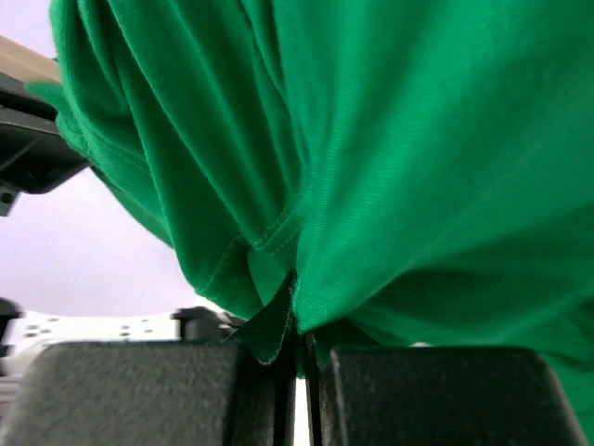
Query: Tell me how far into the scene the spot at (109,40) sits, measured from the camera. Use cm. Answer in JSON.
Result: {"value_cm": 12.0}
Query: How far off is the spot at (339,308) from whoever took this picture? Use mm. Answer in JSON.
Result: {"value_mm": 96}
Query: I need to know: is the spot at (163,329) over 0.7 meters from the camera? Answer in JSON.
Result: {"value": false}
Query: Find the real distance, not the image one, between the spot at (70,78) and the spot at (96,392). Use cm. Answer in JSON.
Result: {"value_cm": 12.8}
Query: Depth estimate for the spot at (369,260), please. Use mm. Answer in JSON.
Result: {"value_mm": 93}
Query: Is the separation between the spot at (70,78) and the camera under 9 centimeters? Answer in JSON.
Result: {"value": false}
